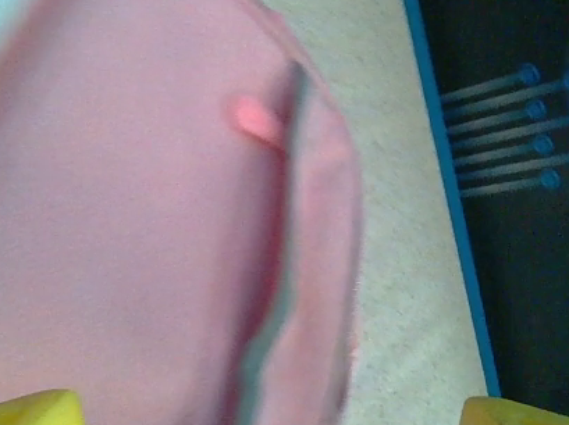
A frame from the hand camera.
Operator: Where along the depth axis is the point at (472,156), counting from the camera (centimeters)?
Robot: 62.5 centimeters
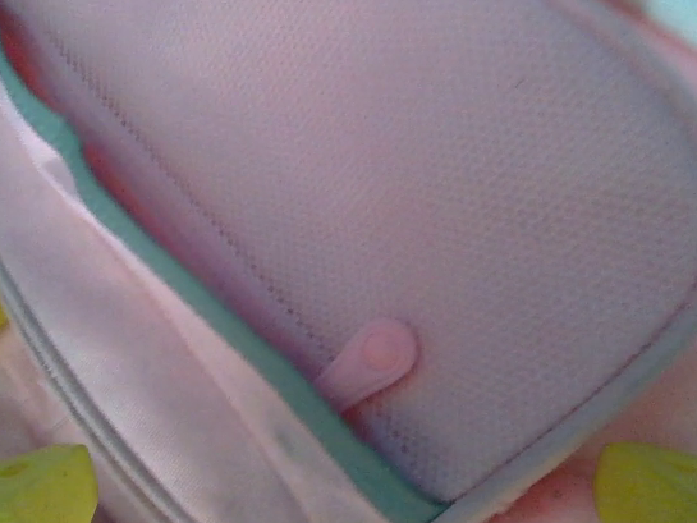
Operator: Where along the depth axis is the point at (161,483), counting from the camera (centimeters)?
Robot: 11.7 centimeters
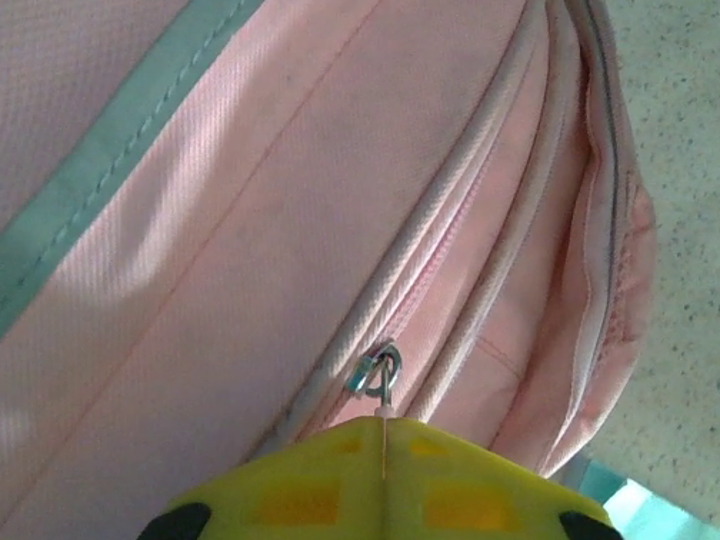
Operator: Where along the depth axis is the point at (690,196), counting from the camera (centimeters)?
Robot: 27.1 centimeters
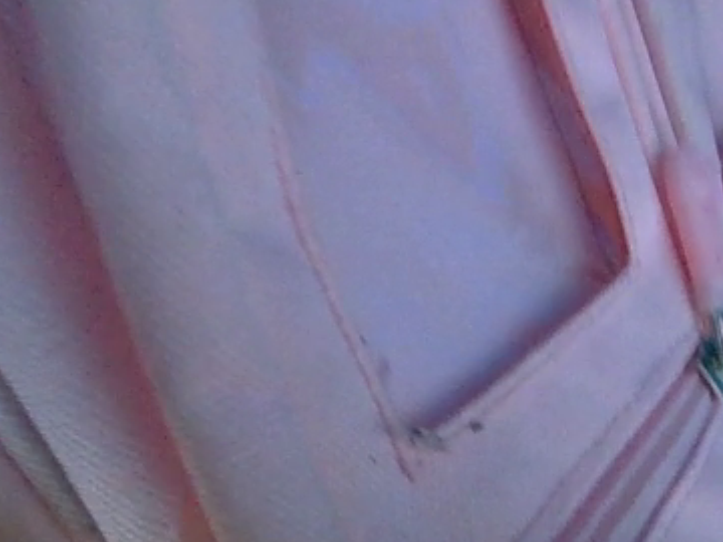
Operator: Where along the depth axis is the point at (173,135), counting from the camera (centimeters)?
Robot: 6.9 centimeters
